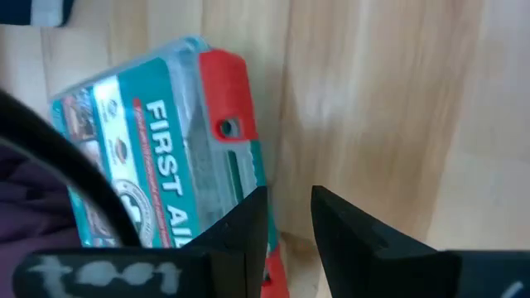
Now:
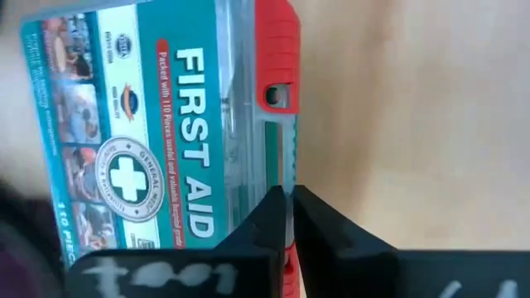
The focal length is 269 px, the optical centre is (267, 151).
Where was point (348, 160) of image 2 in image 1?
[394, 138]
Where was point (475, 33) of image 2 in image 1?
out of view
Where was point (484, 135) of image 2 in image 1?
out of view
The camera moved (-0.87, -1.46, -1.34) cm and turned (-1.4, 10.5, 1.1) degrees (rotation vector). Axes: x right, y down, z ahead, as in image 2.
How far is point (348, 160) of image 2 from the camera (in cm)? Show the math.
Match in image 1: (394, 138)
Lens distortion: small
With the camera's turn undone = (394, 138) rotated by (1.4, -10.5, -1.1) degrees = (338, 131)
Parallax in y = 131 - 160 = -29 px
Pixels from centre = 131 - 151 = -20 px
Depth = (focal length * move down - pixels from centre * move ahead) / parallax = (269 * (-1.46) - (-20) * (-1.34)) / (-29) = (-392.74 - 26.8) / (-29) = -419.54 / (-29) = 14.5 cm
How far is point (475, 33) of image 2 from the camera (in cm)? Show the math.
Match in image 1: out of view, so can't triangulate
Depth ~ 11.9 cm
